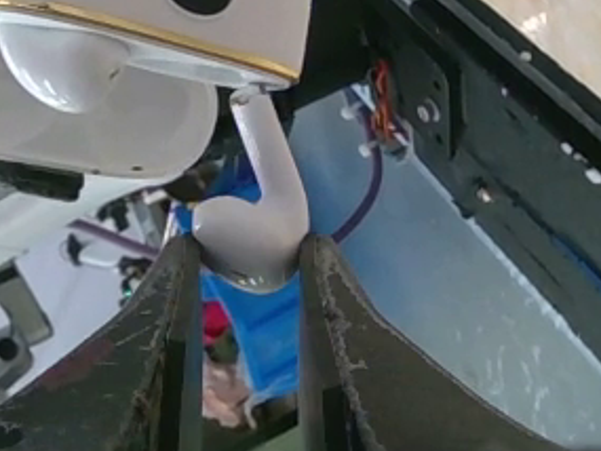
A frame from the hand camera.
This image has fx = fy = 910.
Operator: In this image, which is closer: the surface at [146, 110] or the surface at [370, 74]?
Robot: The surface at [146, 110].
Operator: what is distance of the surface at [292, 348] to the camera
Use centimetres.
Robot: ~94.5cm.
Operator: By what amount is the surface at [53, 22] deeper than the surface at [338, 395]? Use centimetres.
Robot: ~2.8cm.
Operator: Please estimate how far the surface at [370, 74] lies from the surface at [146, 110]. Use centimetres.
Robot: ~40.9cm.
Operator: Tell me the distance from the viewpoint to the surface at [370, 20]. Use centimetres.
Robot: ~52.0cm.
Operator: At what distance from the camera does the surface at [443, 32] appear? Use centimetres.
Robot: ~46.0cm.
